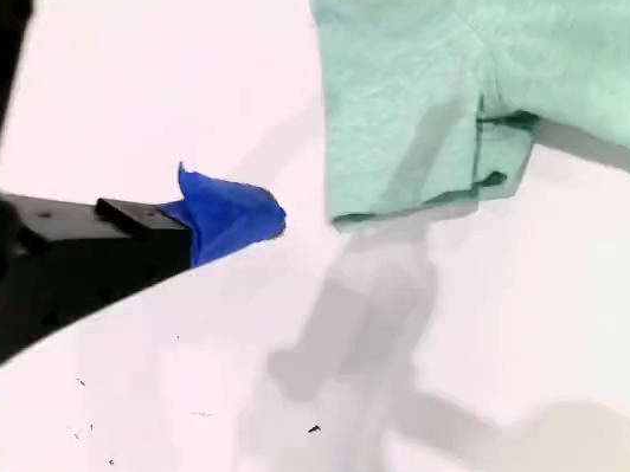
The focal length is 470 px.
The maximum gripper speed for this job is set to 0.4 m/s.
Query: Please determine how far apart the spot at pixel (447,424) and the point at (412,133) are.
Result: approx. 8.5 centimetres
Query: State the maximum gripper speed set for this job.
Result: The maximum gripper speed is 0.4 m/s.
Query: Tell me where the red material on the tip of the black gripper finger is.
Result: The material on the tip is blue, not red.
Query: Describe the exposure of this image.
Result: The image is very bright, with the pale surface looking washed out.
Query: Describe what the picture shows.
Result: A black gripper finger with blue material on its tip is near a light green piece of fabric on a white surface with soft shadows and a few dark specks.
